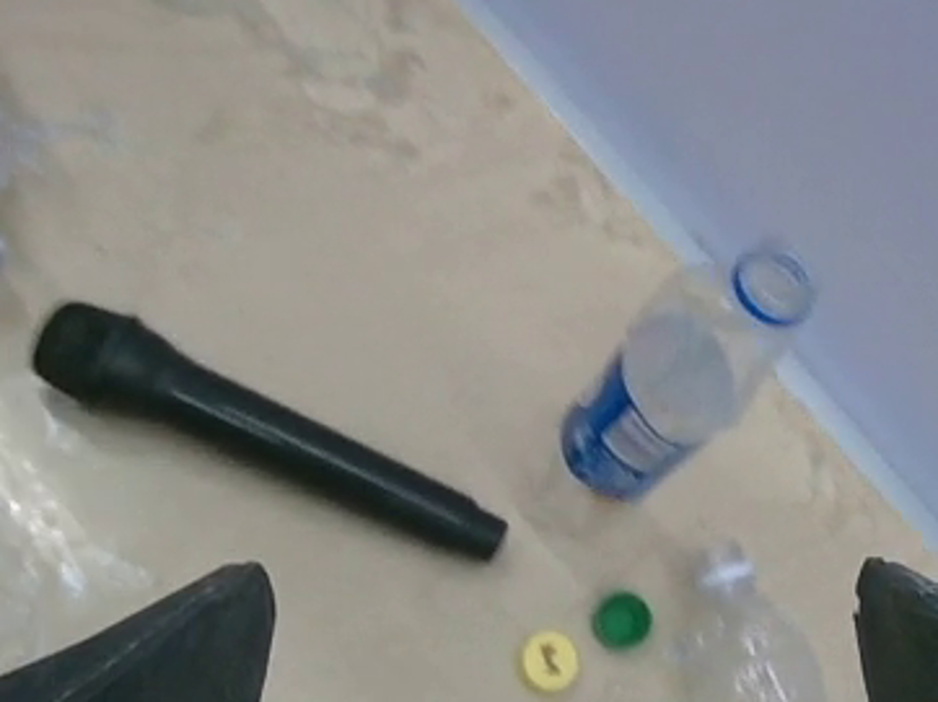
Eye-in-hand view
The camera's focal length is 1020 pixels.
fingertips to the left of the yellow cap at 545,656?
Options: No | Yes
No
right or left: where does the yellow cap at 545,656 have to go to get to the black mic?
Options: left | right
left
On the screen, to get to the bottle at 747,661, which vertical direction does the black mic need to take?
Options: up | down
down
